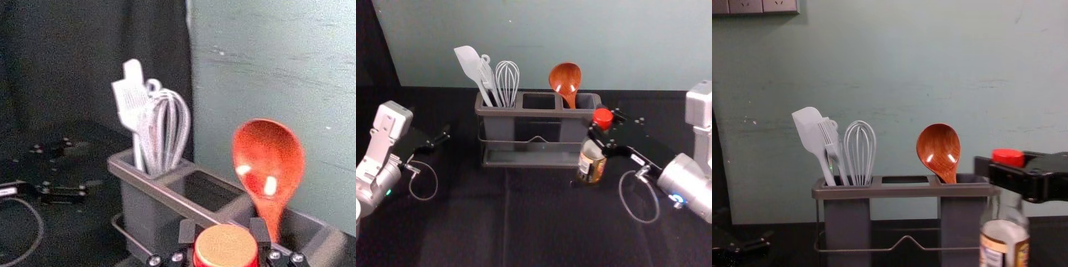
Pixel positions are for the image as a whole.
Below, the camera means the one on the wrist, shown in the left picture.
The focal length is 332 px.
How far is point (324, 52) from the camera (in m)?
0.746
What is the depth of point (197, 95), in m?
1.035
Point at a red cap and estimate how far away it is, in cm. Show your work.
Position in the image: (226, 260)
Opposite edges: (193, 261), (258, 261)
Size in pixels = 258 − 193 = 65 px
Physical size ≈ 2.4 cm
Depth = focal length × physical size / size in pixels = 332 × 2.4 / 65 = 12.3 cm
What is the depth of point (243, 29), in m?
0.869
